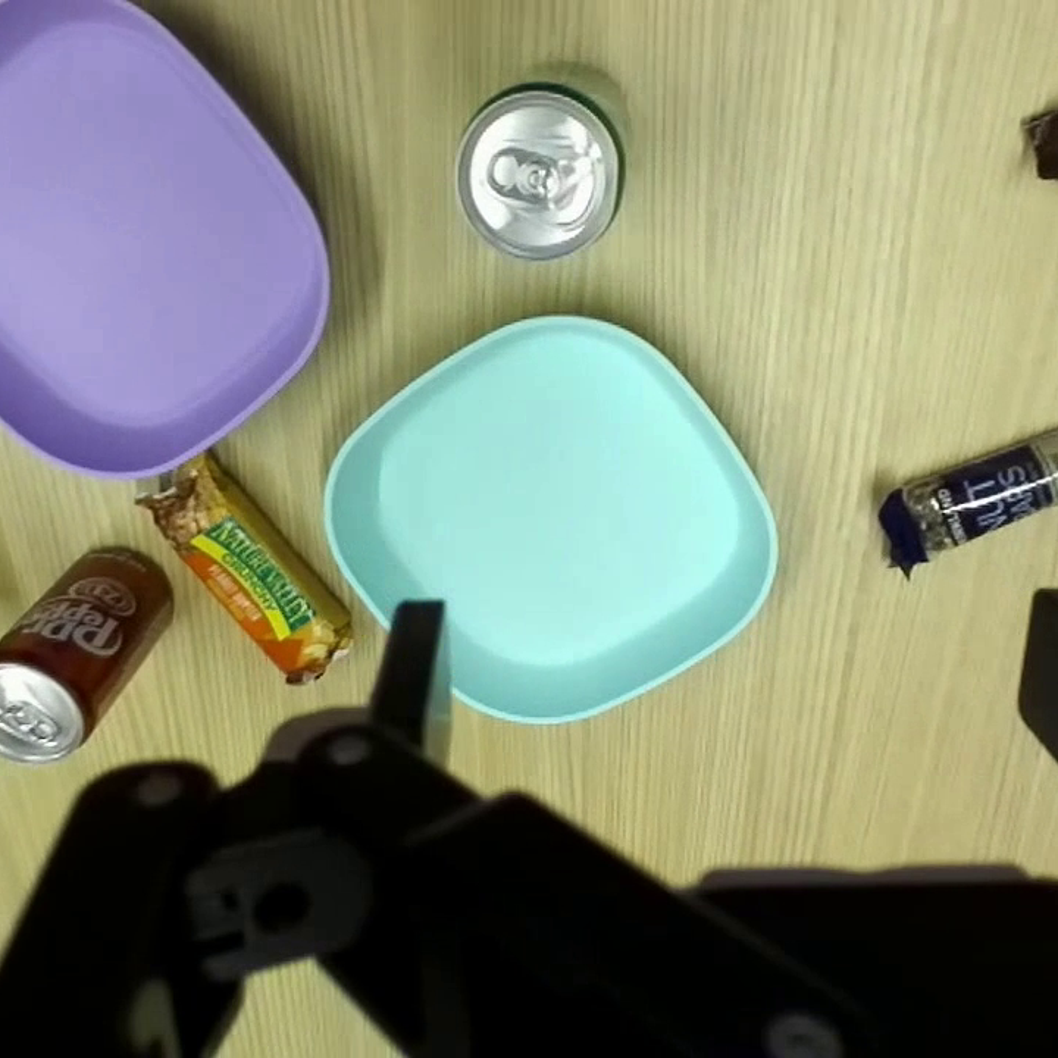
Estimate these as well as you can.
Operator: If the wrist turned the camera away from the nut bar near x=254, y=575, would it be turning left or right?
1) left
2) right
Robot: 2)
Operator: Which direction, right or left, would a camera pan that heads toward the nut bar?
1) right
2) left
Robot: 2)
